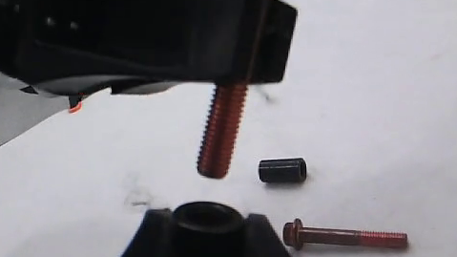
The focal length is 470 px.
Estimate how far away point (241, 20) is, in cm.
9.8
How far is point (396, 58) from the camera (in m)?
0.421
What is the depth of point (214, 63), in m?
0.100
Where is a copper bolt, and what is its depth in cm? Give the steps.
Location: (297, 234)
Edge pixels: (282, 234), (406, 234)
Span in the image = 406 − 282 = 124 px
True span ≈ 7.3 cm
Depth = focal length × true span / span in the image = 470 × 7.3 / 124 = 27.7 cm
